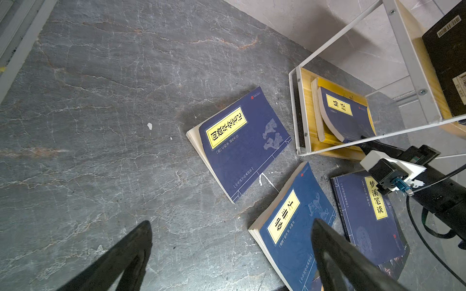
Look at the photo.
**How far to the side of the end effector does the blue book at (240, 140) lie? [inches] Return JSON. Positive means right.**
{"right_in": 0.7}

**Robot, how far forward along the gripper's axis is the navy book at (368, 216) from your fingertips? [inches] Return JSON.**
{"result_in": 7.6}

**How far left/right must the TCP travel to sit in line with the yellow title label at (225, 127)? [inches] Return JSON. Use signs: + is right.**
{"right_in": -0.3}

**What is the depth gap between the gripper fingertips and the yellow title label at (225, 127), along the approach direction only? [inches] Return JSON.**
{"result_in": 7.5}

